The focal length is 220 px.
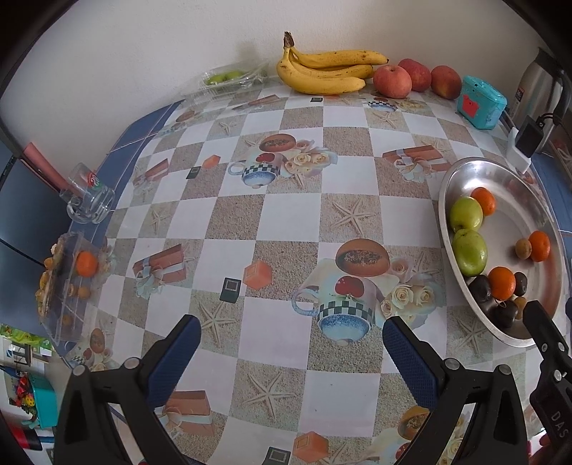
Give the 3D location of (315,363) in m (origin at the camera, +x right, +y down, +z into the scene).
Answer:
(0.022, 0.098, 0.175)

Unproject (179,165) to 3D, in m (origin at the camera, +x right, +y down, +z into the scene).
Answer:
(-0.186, -0.145, 0.317)

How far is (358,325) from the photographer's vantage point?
0.595 ft

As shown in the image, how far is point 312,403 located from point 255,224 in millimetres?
193

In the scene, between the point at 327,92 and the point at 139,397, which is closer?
the point at 139,397

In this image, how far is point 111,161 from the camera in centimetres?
42.2

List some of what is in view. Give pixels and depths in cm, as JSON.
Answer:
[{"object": "bare patterned tabletop", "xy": [271, 222], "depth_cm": 23.9}]

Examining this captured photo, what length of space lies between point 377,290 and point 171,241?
24.9cm

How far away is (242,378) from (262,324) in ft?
0.19

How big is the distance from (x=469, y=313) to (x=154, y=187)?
1.536 ft

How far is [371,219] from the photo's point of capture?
22.0 centimetres

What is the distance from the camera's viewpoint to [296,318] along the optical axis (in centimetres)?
19.4

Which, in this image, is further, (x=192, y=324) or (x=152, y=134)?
(x=152, y=134)

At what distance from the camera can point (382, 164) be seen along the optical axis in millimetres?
243

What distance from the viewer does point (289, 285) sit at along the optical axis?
0.21 meters

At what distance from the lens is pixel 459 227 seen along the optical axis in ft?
0.57

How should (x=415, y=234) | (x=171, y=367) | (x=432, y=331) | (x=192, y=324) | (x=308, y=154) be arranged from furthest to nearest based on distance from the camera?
(x=308, y=154)
(x=415, y=234)
(x=432, y=331)
(x=192, y=324)
(x=171, y=367)

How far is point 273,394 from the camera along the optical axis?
0.553 ft
